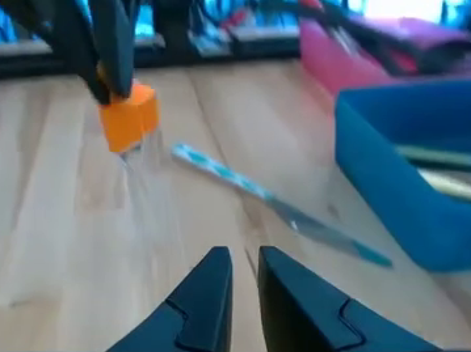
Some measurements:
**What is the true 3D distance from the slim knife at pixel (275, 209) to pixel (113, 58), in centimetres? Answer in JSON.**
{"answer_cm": 21.8}

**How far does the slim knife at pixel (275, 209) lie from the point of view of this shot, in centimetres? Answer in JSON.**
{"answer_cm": 36.1}

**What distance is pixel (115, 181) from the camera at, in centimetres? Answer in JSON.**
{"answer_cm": 39.1}

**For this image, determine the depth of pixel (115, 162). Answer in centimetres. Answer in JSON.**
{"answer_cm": 41.8}

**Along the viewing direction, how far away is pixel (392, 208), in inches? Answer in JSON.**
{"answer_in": 12.9}

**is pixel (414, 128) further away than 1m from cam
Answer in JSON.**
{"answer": false}

